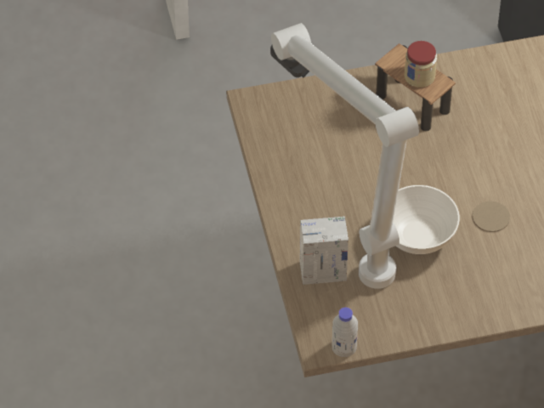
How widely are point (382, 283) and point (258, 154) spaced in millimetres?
485

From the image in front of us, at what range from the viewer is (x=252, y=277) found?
6.299 meters

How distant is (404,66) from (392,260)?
0.521m

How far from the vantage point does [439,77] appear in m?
5.651

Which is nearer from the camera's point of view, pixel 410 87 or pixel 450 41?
pixel 410 87

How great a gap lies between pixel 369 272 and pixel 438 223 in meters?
0.229

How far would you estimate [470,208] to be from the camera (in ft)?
18.242

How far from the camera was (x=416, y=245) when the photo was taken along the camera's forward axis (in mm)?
5492

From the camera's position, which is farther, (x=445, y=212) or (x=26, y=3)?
(x=26, y=3)

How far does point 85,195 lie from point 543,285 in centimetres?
155.0

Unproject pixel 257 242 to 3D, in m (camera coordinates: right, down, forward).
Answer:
(-0.040, 0.104, 6.368)

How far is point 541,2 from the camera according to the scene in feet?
21.742

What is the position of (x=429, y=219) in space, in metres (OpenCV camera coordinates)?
(0.369, 0.037, 5.532)

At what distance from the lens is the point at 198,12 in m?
6.863

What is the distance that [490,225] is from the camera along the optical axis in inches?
217.53

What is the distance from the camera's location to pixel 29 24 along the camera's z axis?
6836 millimetres

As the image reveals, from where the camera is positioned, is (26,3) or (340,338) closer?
(340,338)
